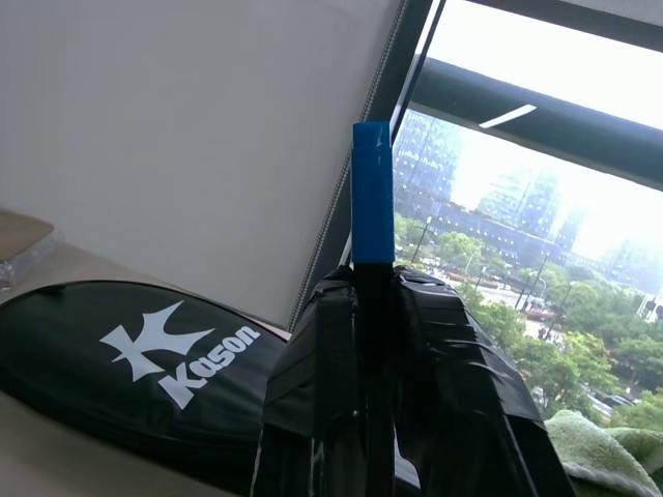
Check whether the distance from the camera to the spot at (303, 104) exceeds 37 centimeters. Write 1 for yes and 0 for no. 1
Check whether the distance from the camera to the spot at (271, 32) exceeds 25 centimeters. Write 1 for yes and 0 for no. 1
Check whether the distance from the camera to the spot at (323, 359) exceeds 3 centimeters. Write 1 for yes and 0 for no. 1
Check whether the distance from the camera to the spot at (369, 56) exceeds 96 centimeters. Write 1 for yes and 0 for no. 0
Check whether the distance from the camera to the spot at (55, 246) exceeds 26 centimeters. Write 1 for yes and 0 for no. 1
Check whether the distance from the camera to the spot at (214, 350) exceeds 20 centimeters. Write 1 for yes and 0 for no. 1
